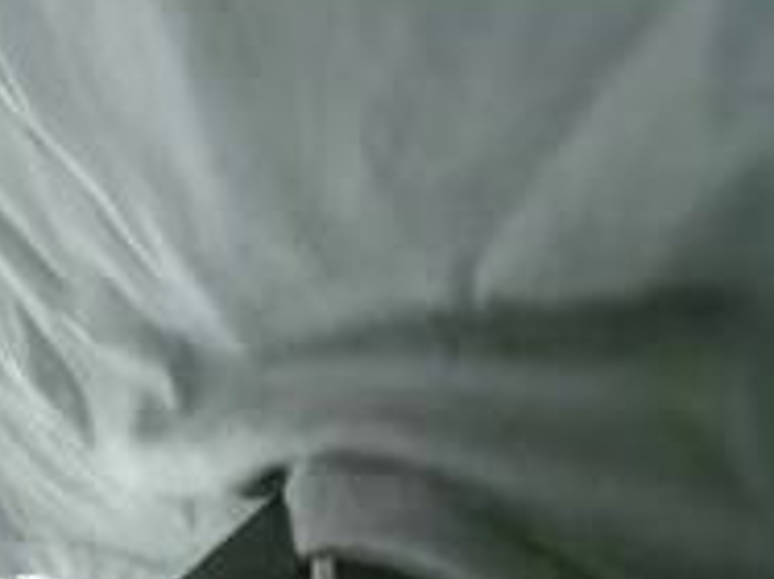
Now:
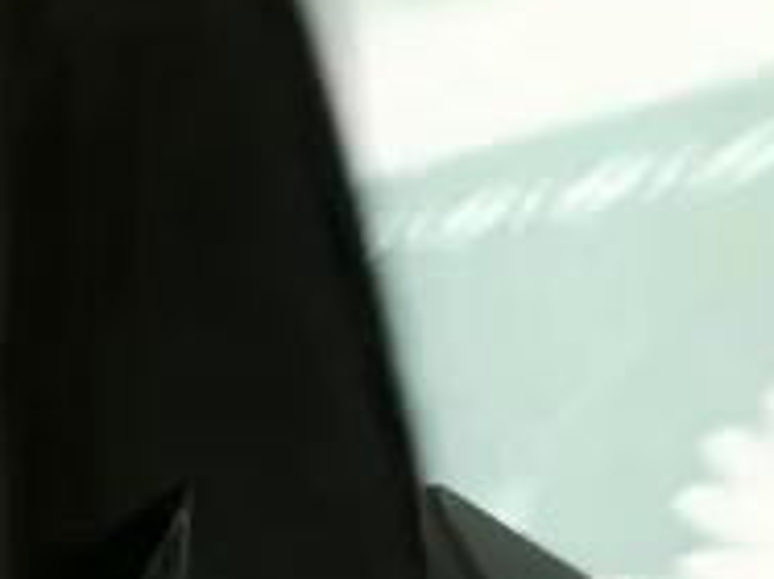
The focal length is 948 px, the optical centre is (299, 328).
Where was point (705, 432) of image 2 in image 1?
out of view
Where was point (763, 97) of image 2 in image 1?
out of view
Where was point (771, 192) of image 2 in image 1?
out of view
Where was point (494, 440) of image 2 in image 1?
out of view
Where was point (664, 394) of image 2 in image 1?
out of view
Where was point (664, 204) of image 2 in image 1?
out of view
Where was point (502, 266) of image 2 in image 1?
out of view
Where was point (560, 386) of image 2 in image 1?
out of view
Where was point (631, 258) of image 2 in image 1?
out of view
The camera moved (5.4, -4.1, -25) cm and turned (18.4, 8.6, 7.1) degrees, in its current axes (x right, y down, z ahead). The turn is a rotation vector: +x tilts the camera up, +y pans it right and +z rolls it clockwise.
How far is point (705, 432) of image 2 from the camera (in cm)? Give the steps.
In image 1: out of view, so can't triangulate
Depth by eye: about 24.8 cm
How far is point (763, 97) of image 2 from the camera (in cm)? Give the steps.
In image 1: out of view, so can't triangulate
Depth by eye: about 21.0 cm
